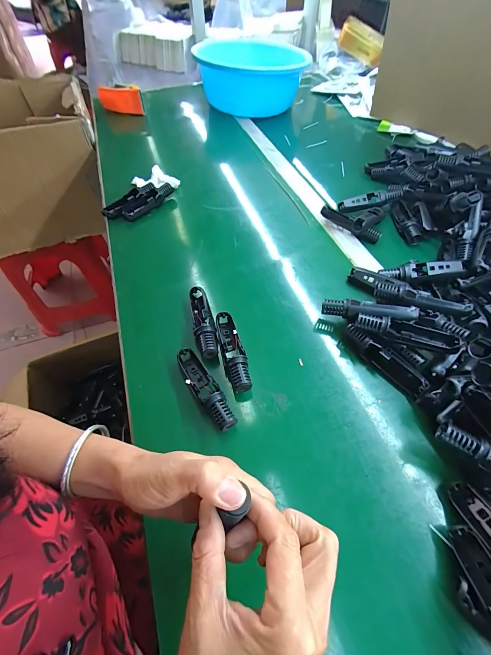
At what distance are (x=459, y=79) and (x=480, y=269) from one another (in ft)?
2.335

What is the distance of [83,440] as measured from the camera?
10.42 inches

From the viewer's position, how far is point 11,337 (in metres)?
1.295

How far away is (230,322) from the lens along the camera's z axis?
431 millimetres

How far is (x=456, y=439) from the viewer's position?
28.5 cm

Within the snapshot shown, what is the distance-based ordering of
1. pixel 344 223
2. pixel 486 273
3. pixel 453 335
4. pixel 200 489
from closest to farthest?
pixel 200 489
pixel 453 335
pixel 486 273
pixel 344 223

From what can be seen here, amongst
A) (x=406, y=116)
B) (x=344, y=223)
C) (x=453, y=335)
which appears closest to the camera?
(x=453, y=335)

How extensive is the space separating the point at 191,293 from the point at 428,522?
1.320 feet

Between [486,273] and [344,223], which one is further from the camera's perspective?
[344,223]

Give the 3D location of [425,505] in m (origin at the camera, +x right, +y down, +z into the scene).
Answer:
(0.187, 0.185, 0.299)

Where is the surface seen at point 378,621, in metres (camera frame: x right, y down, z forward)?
(0.117, 0.259, 0.252)

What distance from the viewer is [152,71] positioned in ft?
3.845

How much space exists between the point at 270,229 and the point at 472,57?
761mm

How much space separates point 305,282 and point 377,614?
0.397m

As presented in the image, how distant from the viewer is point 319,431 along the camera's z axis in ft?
1.120

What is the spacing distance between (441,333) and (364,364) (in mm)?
100

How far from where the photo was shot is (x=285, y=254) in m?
0.519

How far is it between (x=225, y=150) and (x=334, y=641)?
102.6cm

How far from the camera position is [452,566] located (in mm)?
270

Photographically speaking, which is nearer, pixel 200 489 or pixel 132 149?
pixel 200 489

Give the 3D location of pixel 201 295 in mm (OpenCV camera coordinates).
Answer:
(-69, -51, 456)

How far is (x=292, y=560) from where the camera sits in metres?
0.168

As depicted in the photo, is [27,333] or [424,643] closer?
[424,643]
